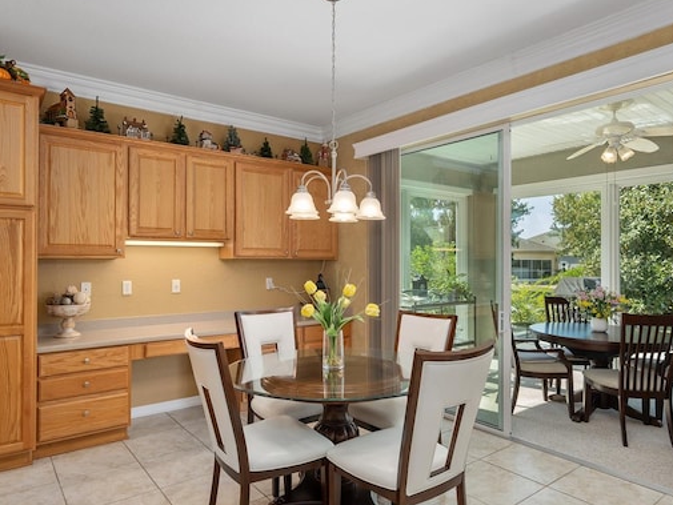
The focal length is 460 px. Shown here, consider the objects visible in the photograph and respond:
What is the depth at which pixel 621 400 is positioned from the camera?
3512mm

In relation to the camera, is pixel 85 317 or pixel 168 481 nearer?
pixel 168 481

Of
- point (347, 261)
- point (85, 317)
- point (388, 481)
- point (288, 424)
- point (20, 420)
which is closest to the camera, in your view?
point (388, 481)

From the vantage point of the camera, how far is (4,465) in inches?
116

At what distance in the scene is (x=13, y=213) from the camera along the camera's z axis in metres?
2.95

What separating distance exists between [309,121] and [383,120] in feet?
2.94

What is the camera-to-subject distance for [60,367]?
3.15 m

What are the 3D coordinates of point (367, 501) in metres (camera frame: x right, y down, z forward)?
(0.16, 1.27, 2.36)

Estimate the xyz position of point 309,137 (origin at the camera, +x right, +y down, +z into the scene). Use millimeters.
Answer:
(-296, -1262, 5096)

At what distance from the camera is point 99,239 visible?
3549 mm

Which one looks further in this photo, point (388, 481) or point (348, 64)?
point (348, 64)

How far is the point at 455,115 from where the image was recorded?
3.60 meters

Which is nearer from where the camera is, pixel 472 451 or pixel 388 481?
pixel 388 481

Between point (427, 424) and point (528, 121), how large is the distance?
2.51m

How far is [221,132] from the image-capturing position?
14.7 ft

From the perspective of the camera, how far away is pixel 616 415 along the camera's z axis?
162 inches

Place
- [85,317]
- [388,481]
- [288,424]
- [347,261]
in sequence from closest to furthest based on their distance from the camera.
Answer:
[388,481] < [288,424] < [85,317] < [347,261]

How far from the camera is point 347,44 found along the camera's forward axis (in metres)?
3.15

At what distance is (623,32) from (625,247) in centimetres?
349

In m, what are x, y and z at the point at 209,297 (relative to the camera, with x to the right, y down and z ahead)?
(-1.22, 0.44, 4.43)

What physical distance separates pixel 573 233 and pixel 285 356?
4721 millimetres

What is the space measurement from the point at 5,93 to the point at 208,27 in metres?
1.37

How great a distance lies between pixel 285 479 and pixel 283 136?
348 centimetres
